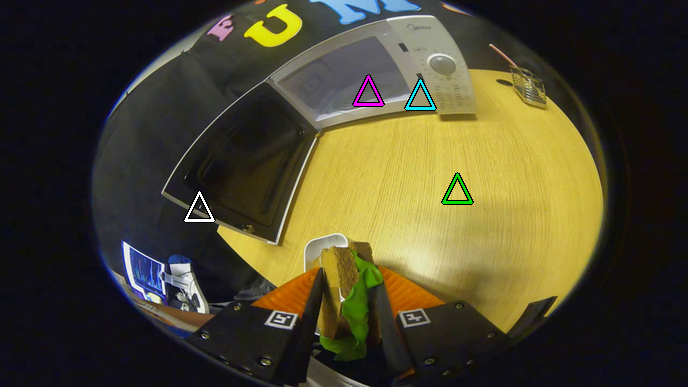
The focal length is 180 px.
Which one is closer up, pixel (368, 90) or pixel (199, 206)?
Pixel (199, 206).
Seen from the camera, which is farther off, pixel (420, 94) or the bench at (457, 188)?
Pixel (420, 94).
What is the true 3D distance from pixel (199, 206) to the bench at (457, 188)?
367 millimetres.
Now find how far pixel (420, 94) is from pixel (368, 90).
163 millimetres.
